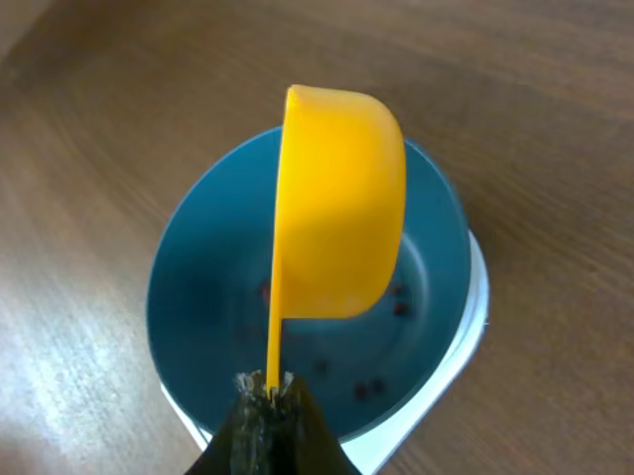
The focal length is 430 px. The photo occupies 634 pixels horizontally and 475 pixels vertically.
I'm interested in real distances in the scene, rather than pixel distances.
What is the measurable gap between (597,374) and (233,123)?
0.345 m

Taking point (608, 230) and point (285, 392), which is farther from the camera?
point (608, 230)

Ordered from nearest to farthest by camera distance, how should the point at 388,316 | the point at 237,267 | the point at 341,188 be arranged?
the point at 341,188 → the point at 388,316 → the point at 237,267

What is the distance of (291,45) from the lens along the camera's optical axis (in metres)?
0.434

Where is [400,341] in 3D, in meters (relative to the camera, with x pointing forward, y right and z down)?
(0.236, 0.045, 0.056)

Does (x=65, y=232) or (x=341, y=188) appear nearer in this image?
(x=341, y=188)

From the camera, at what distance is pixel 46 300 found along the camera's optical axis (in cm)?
41.3

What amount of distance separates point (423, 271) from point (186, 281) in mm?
137

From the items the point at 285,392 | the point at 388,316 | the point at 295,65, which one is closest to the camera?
the point at 285,392

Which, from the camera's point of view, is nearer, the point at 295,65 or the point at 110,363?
the point at 110,363

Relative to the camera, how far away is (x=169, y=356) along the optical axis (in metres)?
0.218

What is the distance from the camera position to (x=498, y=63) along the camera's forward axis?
335 mm

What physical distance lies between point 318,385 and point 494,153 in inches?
7.73

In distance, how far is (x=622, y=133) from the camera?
0.281 m

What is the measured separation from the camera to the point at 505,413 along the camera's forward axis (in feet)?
0.787

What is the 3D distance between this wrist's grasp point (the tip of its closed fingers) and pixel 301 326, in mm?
169

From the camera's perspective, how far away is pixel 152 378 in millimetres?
329

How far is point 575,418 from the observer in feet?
0.750

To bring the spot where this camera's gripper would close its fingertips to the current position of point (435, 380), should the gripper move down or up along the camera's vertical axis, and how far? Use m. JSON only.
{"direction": "down", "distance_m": 0.042}

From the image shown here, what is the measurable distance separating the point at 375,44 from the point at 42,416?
0.443m

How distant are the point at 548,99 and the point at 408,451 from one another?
0.819 ft

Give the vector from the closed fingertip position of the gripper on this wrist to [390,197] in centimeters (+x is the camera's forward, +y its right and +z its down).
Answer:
(1.8, 2.7, -4.5)

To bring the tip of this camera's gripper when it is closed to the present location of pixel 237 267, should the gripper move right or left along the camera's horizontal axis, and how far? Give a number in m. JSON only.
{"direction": "left", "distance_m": 0.045}

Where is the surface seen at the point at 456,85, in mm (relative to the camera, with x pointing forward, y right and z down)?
(340, 107, -118)

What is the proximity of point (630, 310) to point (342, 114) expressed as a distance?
0.215m

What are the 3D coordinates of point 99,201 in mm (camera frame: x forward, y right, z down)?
(446, -236, -39)

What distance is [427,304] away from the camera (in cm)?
23.3
